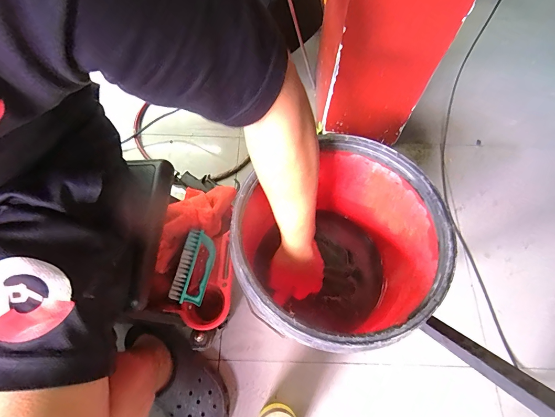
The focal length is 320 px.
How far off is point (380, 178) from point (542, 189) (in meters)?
0.709

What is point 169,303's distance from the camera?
58.9cm

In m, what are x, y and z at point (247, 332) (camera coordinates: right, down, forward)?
(-0.067, 0.278, 0.709)

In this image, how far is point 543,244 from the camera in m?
0.832

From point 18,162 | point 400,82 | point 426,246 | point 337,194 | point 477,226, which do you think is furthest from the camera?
point 477,226

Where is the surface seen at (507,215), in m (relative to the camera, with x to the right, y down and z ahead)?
(0.642, 0.020, 0.884)

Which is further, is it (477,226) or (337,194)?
(477,226)

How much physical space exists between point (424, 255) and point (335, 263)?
0.650 ft

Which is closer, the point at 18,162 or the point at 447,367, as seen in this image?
the point at 18,162

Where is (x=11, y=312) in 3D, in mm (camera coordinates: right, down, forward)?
(-234, 91, 278)

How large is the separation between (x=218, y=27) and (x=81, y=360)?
306 mm

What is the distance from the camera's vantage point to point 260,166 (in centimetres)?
40.3

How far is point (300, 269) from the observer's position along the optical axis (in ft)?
1.652

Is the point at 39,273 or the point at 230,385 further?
the point at 230,385

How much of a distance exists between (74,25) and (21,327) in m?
0.254

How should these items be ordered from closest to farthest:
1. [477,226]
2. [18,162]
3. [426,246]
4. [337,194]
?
[18,162] < [426,246] < [337,194] < [477,226]

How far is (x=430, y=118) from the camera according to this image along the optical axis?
0.992m

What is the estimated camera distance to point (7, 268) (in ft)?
0.911

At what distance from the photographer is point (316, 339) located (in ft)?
1.241

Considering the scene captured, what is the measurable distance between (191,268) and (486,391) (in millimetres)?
688

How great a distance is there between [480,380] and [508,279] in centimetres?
26.0

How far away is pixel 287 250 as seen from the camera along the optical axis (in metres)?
0.484

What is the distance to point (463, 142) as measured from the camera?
98.7cm
